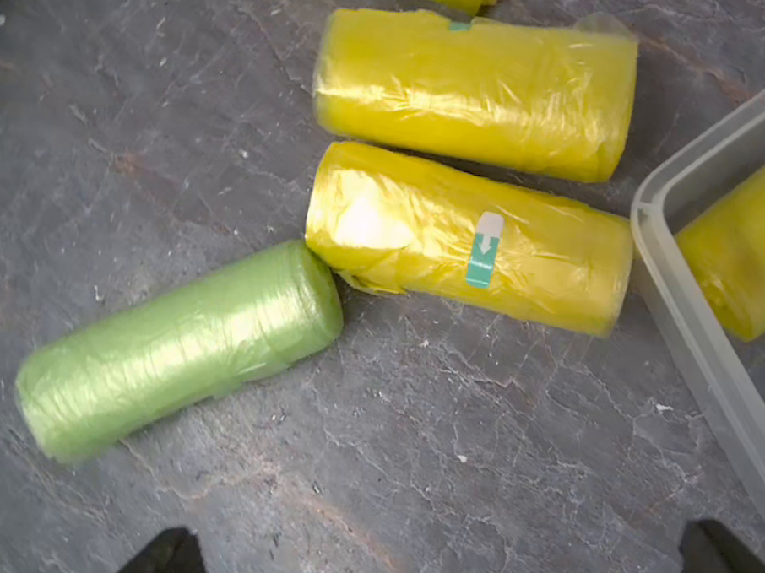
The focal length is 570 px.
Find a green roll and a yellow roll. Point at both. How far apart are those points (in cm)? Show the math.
Green roll: at (225, 331), depth ≈ 24.4 cm
Yellow roll: at (410, 225), depth ≈ 24.0 cm
Gap across the image ≈ 9.0 cm
Depth gap = 24.4 − 24.0 = 0.4 cm
Distance = √(gap across the image² + depth gap²) = √(9.0² + 0.4²) = 9.0 cm
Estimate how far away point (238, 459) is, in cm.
28.3
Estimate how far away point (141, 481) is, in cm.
28.7
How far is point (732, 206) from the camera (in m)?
0.236
